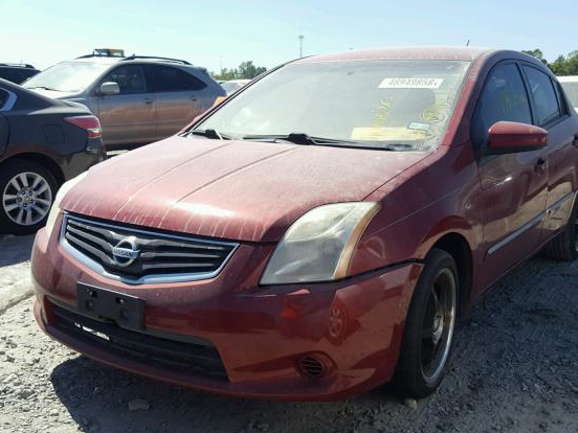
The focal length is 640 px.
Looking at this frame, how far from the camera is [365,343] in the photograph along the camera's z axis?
2.48m

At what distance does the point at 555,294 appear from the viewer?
14.6ft

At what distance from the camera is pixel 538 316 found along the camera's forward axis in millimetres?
4035

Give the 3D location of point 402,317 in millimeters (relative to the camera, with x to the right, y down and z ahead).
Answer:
(460, 409, 2610)

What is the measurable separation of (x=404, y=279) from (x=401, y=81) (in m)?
1.46

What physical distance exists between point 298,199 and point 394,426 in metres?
1.06

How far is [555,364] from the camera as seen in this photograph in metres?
3.35

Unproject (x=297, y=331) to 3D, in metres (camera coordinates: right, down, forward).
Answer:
(0.03, 0.42, 2.35)

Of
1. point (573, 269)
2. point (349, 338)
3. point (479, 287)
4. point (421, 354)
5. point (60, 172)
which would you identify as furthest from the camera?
point (60, 172)

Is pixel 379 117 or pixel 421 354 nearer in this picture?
pixel 421 354

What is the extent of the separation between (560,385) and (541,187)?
137cm

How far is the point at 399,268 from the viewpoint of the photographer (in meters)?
2.57

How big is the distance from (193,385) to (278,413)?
0.54 metres

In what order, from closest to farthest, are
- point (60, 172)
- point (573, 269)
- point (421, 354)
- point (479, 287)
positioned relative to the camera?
1. point (421, 354)
2. point (479, 287)
3. point (573, 269)
4. point (60, 172)

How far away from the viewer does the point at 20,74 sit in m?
14.7

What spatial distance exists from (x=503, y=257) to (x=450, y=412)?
1100mm

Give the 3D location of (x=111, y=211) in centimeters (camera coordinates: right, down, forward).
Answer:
(-75, -2, 273)

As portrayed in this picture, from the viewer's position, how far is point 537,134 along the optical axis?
3.28 meters

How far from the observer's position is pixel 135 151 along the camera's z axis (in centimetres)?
369

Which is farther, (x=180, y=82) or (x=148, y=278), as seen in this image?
(x=180, y=82)

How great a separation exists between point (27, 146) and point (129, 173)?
3053mm

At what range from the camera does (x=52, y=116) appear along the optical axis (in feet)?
19.6
